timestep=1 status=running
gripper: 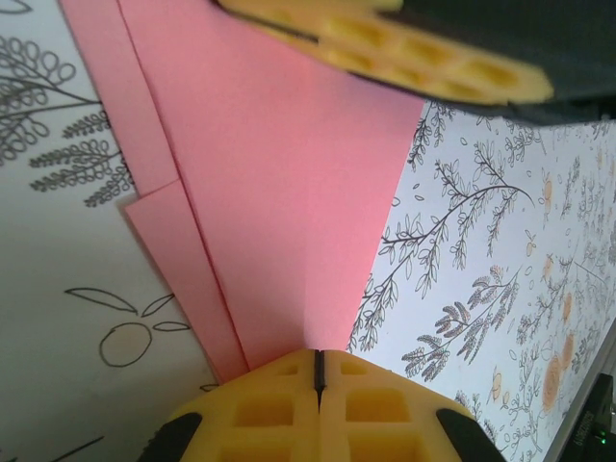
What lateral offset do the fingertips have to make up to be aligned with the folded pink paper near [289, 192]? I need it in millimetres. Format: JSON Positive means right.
{"right_mm": -7}

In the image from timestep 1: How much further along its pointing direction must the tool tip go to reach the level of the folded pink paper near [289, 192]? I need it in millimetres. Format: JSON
{"value_mm": 13}

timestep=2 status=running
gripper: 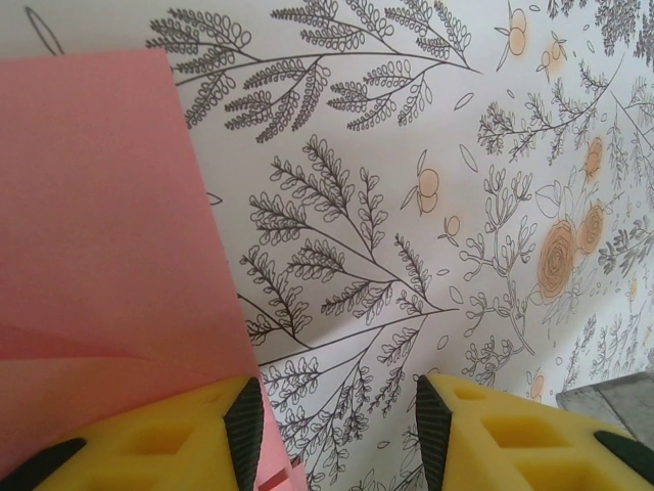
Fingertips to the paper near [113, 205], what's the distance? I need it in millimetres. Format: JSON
{"value_mm": 62}

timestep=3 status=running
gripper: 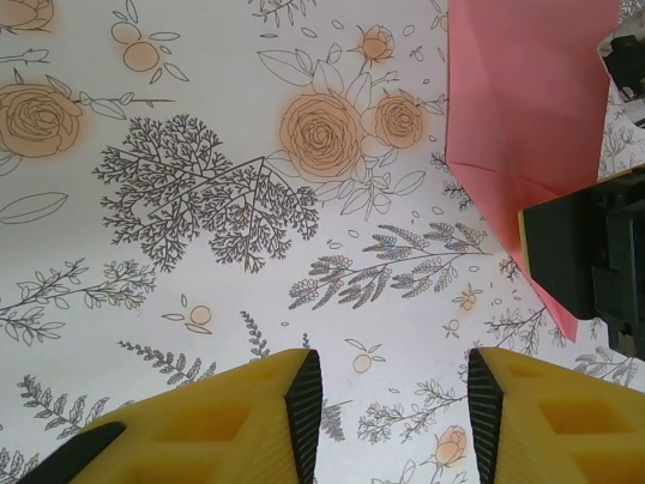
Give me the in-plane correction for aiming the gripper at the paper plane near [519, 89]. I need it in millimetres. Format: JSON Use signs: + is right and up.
{"right_mm": 71, "up_mm": 13}

